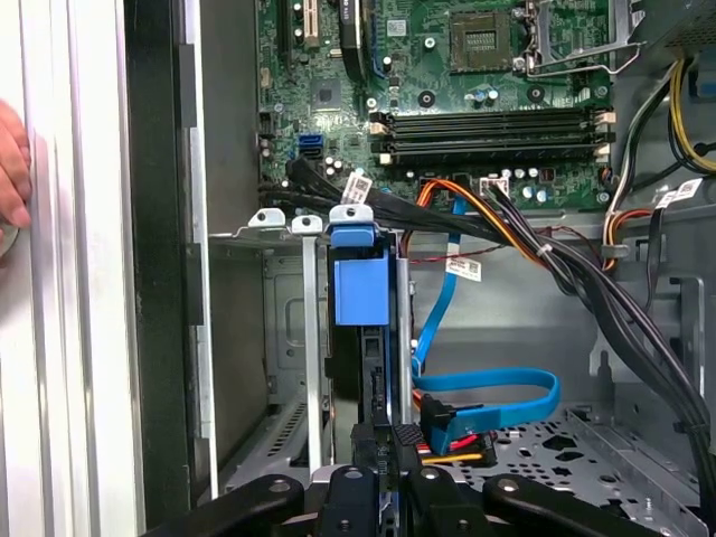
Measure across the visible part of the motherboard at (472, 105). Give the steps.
Physical size ≈ 24.6 cm
Edge pixels: (260, 105), (610, 105)
Size in the image = 610 − 260 = 350 px
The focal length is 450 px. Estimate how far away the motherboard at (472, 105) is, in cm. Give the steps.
Distance from the camera = focal length × physical size ÷ size in the image = 450 × 24.6 ÷ 350 = 31.6 cm
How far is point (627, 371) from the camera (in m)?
0.267
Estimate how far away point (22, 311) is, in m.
0.364
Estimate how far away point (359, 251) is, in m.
0.181
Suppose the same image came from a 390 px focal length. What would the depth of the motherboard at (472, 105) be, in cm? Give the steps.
Distance from the camera = focal length × physical size ÷ size in the image = 390 × 24.6 ÷ 350 = 27.4 cm
